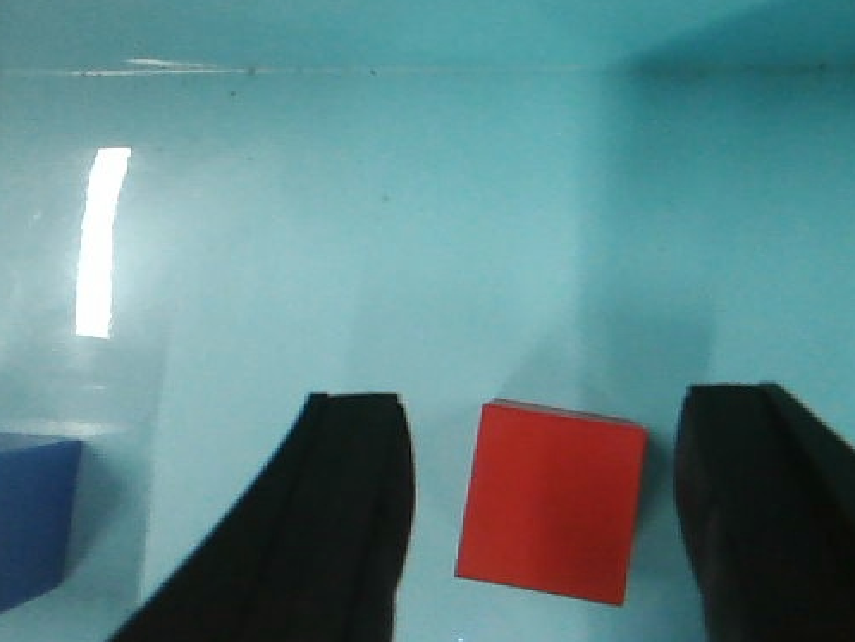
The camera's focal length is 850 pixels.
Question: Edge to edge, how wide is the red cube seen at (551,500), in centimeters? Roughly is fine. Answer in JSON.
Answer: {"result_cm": 3}

